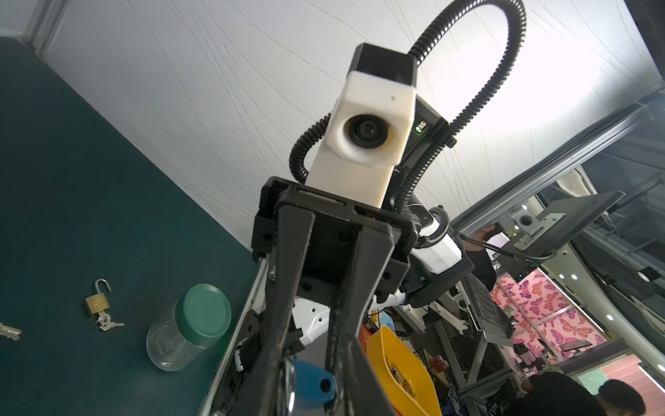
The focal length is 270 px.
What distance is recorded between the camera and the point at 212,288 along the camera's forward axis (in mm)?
423

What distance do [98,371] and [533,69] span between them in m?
0.91

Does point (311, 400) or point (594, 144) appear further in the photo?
point (594, 144)

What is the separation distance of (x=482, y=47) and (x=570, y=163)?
0.32 m

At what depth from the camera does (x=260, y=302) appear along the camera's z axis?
25.61 inches

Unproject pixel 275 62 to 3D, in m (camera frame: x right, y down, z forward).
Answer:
(-0.131, -0.308, 0.596)

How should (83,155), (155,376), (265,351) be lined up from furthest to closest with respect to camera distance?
(83,155)
(155,376)
(265,351)

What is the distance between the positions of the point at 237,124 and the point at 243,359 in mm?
482

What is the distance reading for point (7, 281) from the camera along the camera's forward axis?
0.31 m

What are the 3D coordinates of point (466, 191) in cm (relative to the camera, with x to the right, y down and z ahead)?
(33.2, -4.1, 71.5)

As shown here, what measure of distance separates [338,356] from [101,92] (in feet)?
2.75

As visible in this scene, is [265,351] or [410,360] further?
[410,360]

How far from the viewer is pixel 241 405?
0.06m

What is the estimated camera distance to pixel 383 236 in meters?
0.16

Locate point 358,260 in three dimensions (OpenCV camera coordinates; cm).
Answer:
(1.3, 2.5, 14.5)

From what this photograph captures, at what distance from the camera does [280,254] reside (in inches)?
5.46

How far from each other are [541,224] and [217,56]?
2.780 ft

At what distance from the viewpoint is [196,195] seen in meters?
0.73

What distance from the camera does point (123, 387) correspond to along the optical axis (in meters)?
0.35

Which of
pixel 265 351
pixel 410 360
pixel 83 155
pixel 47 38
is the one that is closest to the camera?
pixel 265 351

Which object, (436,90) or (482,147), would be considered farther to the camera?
(482,147)

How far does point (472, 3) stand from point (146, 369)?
53.3 centimetres

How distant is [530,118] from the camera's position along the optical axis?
0.65 metres
